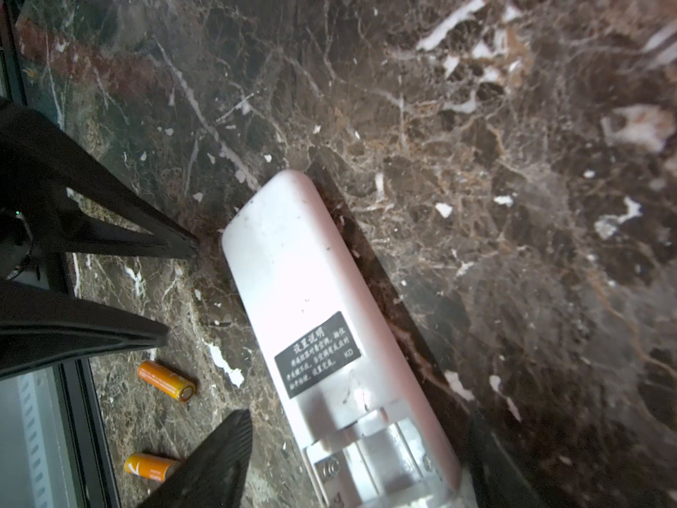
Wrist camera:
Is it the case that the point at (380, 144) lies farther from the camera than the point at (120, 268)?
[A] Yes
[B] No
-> [B]
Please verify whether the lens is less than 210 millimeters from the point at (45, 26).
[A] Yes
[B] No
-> [B]
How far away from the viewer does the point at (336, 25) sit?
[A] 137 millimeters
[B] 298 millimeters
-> [A]
